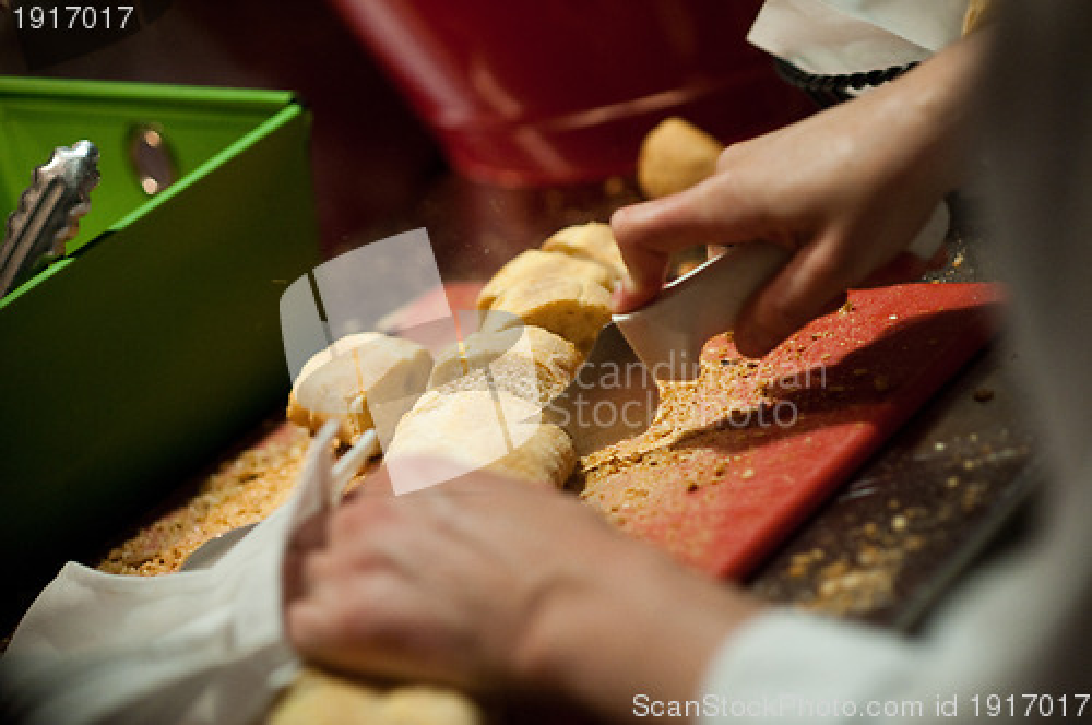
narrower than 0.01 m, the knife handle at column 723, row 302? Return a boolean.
False
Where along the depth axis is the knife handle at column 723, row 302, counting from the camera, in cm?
66.9 cm.
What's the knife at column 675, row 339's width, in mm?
36 mm.
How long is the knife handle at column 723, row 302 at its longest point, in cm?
14.5 cm.
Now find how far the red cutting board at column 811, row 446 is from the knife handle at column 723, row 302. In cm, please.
7.0 cm.
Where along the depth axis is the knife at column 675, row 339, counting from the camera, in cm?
67.7 cm.
